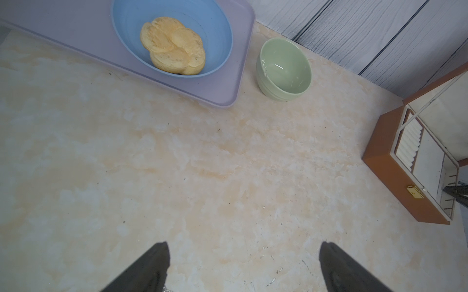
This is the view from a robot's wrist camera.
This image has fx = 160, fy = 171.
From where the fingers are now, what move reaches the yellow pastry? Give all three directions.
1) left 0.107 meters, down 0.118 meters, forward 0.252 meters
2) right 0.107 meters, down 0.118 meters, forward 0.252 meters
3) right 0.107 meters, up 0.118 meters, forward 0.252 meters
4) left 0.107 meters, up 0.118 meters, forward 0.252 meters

4

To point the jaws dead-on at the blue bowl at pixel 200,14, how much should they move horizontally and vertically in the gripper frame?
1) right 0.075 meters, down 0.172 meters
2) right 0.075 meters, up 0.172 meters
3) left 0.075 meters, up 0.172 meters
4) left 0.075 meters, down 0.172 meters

3

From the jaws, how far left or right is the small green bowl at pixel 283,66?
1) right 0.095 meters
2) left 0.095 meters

1

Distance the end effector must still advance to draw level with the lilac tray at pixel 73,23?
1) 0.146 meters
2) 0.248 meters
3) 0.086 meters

2

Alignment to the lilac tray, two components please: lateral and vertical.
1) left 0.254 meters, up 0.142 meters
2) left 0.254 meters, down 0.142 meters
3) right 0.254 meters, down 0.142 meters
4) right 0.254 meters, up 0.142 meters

1

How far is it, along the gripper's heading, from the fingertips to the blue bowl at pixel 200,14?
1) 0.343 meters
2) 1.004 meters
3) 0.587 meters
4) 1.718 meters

1

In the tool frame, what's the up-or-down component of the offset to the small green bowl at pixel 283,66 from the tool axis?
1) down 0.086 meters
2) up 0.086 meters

2

